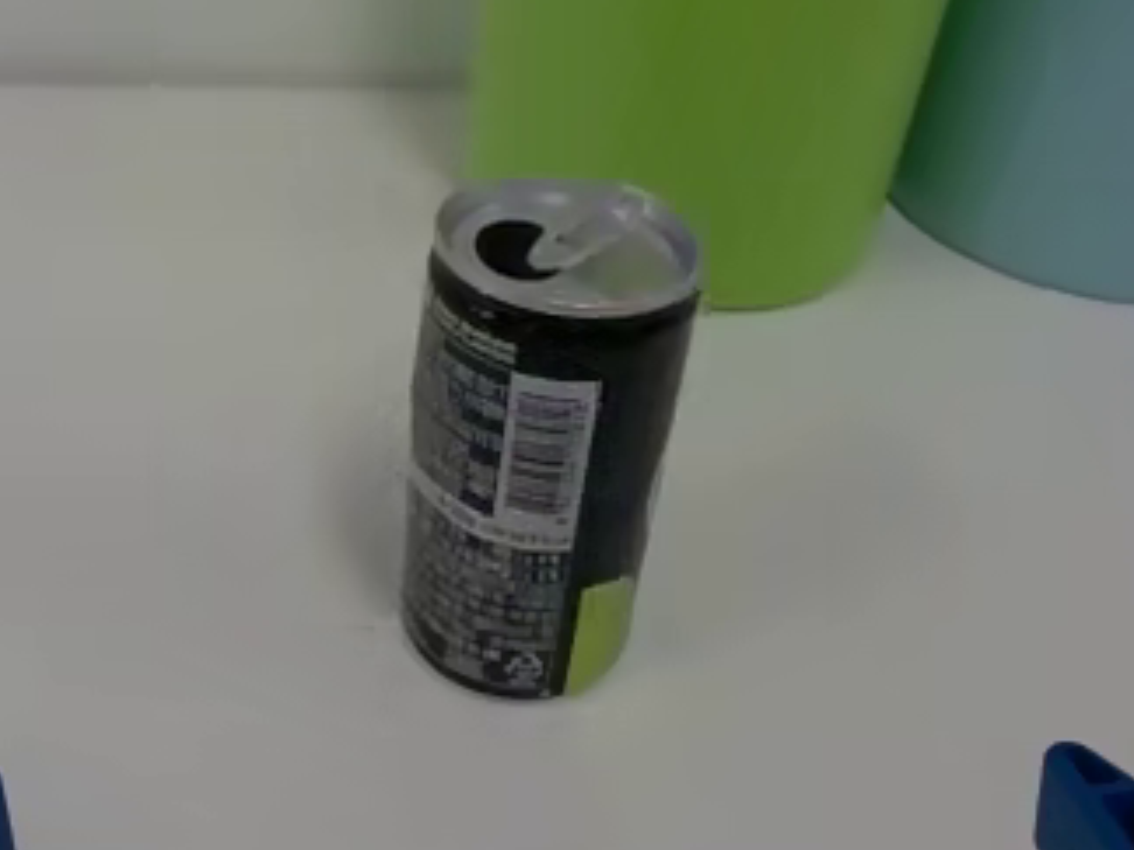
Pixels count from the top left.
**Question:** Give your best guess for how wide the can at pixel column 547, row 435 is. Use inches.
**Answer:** It's about 2.0 in across.

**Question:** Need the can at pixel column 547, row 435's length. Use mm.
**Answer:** It comes to about 110 mm.

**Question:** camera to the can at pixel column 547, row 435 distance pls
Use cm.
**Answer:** Looks like 25.7 cm.

